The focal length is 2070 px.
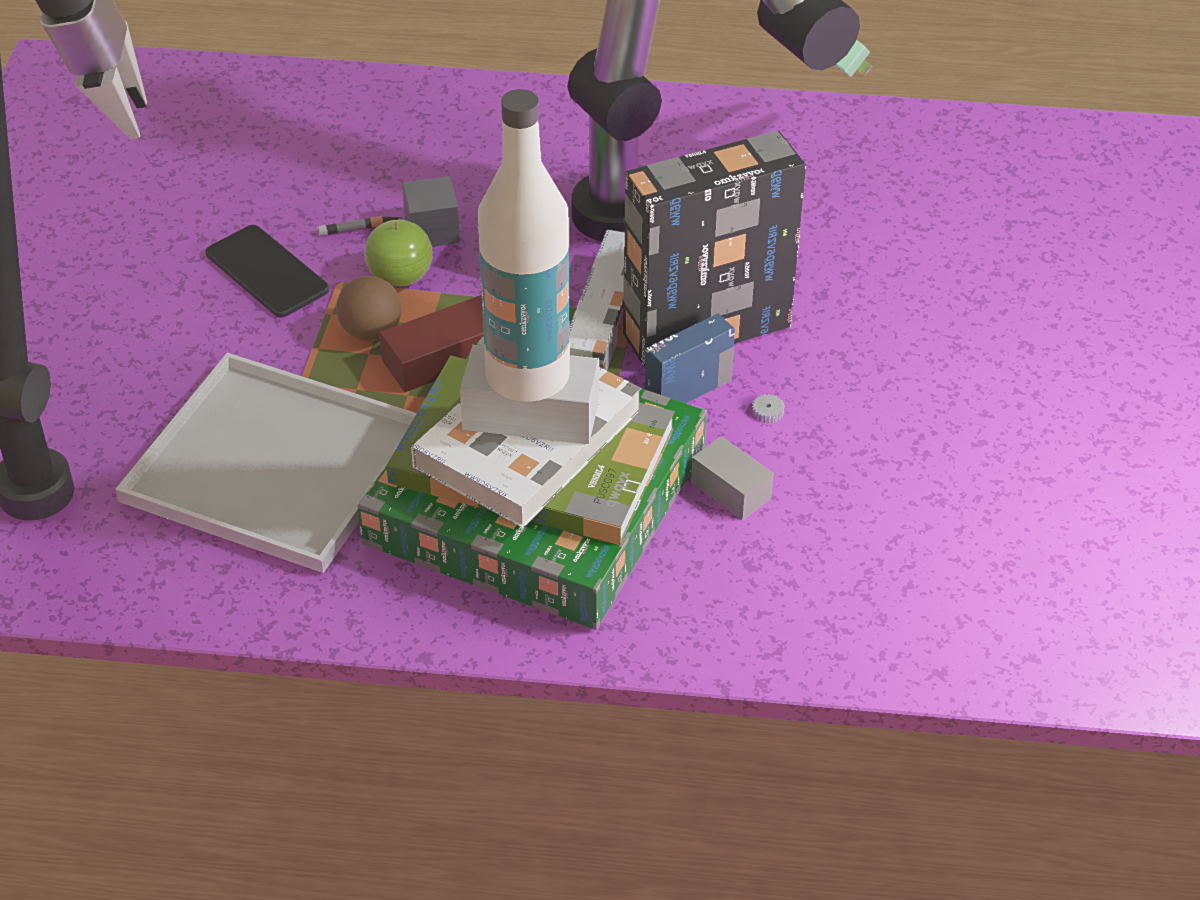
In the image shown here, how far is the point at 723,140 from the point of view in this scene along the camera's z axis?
7.819ft

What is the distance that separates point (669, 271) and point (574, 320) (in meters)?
0.131

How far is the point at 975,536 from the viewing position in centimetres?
196.2

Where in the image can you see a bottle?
(524,264)

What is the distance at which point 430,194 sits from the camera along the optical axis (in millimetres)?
2230

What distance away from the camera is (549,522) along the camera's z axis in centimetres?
188.4

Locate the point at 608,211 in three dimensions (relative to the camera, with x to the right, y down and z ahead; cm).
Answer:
(0.9, -25.7, 223.9)

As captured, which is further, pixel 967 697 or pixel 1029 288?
pixel 1029 288

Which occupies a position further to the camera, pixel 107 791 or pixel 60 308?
pixel 107 791

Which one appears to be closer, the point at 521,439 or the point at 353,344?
the point at 521,439

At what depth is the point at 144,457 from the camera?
2.000 meters

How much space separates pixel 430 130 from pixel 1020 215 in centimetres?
67.7

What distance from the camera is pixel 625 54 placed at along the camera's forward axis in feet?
6.907

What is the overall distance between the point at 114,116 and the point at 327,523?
0.442 meters

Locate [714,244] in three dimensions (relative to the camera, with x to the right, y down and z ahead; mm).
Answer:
(112, -201, 2029)

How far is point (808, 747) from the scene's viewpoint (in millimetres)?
2739

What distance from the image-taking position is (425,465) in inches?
74.56

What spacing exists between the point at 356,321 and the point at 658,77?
179.5 cm
